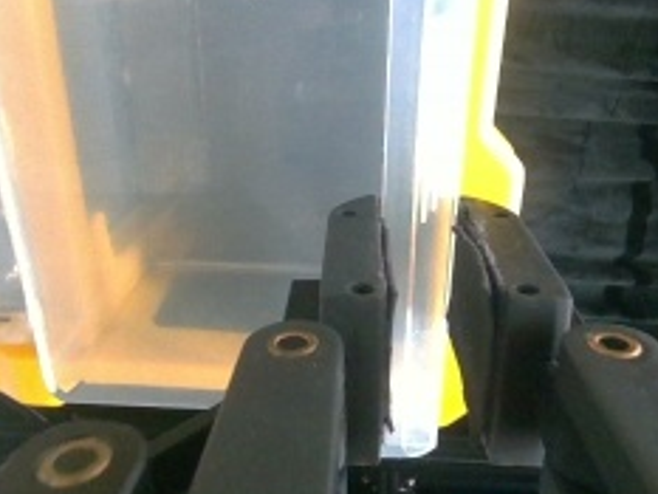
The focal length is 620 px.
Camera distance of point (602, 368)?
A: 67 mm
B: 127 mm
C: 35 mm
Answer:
A
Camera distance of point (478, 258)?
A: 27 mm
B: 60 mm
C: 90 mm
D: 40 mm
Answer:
C
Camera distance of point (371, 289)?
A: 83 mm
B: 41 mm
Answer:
A
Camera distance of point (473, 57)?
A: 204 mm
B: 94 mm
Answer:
B
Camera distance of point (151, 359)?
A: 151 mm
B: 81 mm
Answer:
A
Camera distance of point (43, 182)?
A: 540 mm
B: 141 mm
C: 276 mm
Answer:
B
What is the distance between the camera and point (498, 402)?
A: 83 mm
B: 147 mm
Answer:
A
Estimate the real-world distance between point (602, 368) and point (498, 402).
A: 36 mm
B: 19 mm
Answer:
B
